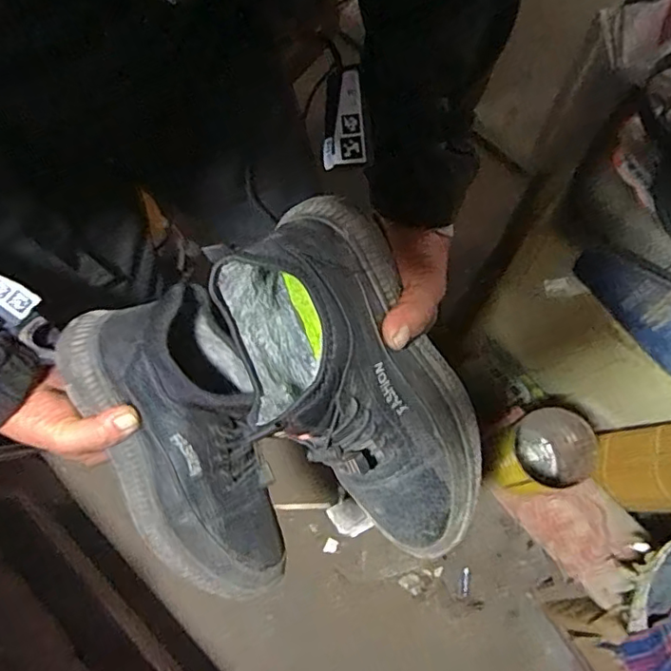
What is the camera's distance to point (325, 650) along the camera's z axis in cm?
104.2

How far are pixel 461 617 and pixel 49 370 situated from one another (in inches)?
35.51

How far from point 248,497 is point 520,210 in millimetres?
888

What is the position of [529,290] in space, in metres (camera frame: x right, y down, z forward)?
(0.274, -0.064, 0.784)

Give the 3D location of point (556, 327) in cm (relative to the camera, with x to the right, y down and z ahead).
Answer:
(32.1, -1.2, 80.9)

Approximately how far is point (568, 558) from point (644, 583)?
162 millimetres

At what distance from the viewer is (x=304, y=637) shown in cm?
103.9

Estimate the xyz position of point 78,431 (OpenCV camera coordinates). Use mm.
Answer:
(-199, 75, 431)

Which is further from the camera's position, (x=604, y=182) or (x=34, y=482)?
(x=34, y=482)

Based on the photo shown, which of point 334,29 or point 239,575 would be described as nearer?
point 334,29

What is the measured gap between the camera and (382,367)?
0.369 meters

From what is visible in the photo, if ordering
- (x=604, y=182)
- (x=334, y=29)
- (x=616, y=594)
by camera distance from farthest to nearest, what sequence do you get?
(x=616, y=594), (x=604, y=182), (x=334, y=29)

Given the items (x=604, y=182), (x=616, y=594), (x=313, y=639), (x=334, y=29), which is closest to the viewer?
(x=334, y=29)

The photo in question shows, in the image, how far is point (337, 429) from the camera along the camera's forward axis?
360 mm

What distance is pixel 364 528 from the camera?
1089 mm

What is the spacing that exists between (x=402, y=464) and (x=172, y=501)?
188mm

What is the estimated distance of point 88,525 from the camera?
1125 millimetres

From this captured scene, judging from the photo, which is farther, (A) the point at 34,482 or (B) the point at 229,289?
(A) the point at 34,482

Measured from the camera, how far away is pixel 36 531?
0.871 meters

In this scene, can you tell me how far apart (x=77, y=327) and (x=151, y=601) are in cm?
81.9

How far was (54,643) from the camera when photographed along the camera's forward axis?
2.238 ft

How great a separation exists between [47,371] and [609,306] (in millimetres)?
618

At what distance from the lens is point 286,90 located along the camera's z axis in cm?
52.8
